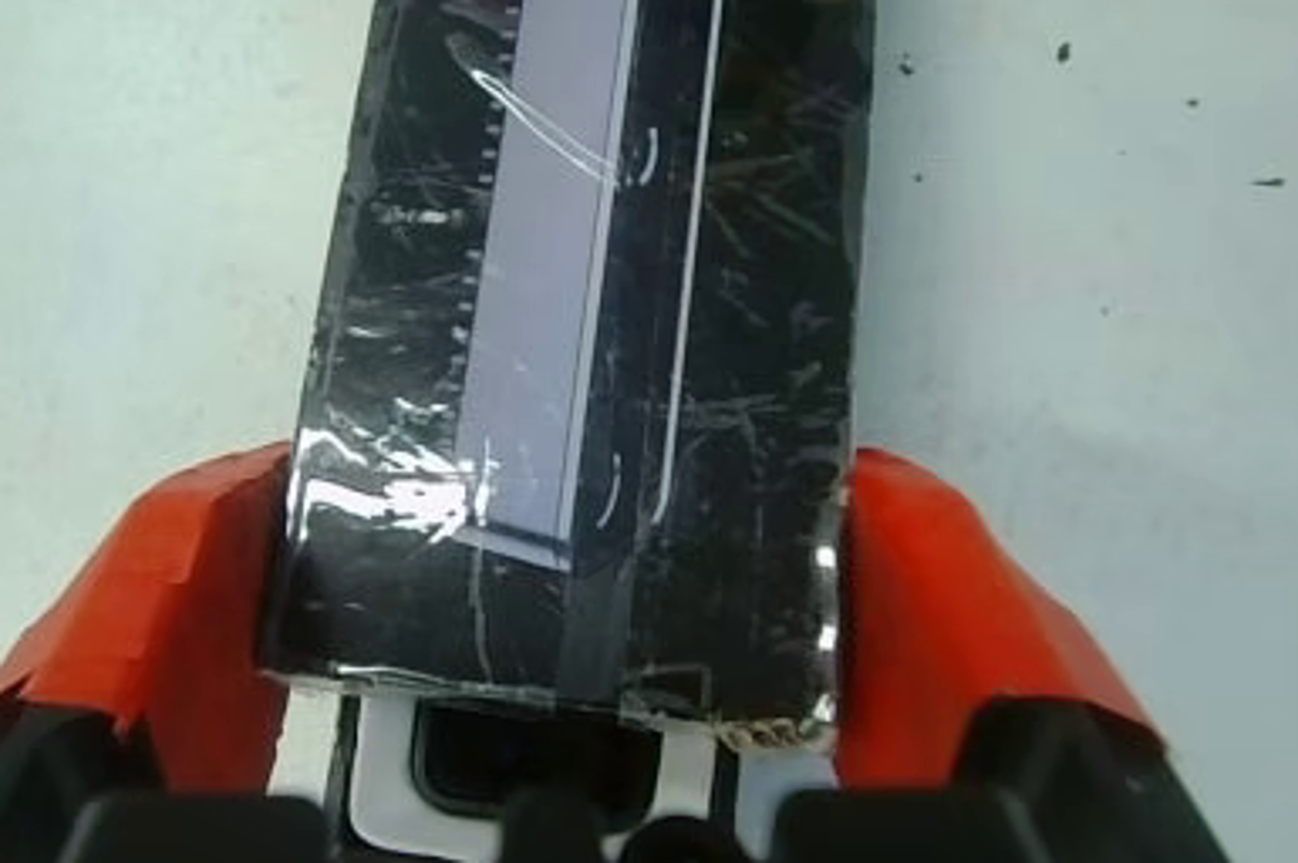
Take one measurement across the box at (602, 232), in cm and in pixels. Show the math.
True span ≈ 5.6 cm
Opposite edges: (338, 217), (857, 248)
Span in the image = √((857 − 338)² + (248 − 217)²) = 520 px
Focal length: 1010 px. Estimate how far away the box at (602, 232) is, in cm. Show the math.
Distance from the camera = focal length × true span ÷ span in the image = 1010 × 5.6 ÷ 520 = 10.9 cm
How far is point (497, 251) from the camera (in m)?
0.109
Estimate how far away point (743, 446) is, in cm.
10.2
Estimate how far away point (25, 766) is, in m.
0.073
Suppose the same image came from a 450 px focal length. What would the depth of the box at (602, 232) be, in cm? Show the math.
Distance from the camera = focal length × true span ÷ span in the image = 450 × 5.6 ÷ 520 = 4.8 cm
